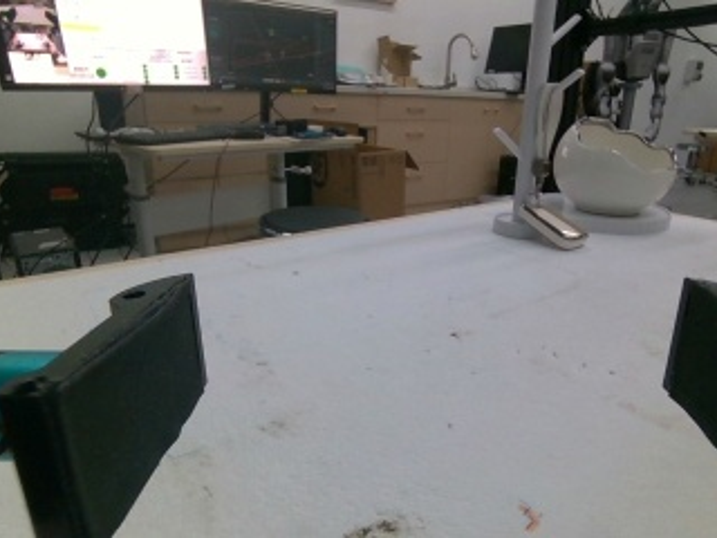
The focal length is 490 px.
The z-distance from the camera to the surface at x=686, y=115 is 12 feet.
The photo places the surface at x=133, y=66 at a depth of 5 feet.
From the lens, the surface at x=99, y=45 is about 5 feet away.
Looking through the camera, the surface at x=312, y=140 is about 5 feet away.
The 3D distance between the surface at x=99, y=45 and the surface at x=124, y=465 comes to 6 feet.
